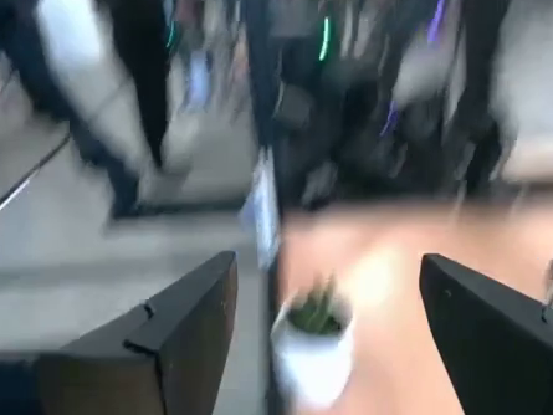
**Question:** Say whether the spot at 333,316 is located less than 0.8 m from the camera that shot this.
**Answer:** Yep.

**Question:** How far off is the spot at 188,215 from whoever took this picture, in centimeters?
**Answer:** 68.8 cm.

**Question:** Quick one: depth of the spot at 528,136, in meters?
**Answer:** 3.041 m.

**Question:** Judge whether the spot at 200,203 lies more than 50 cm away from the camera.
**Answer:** Yep.

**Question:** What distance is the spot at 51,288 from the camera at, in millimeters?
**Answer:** 1804 mm.

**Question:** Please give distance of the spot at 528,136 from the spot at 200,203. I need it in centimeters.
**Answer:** 318.8 cm.

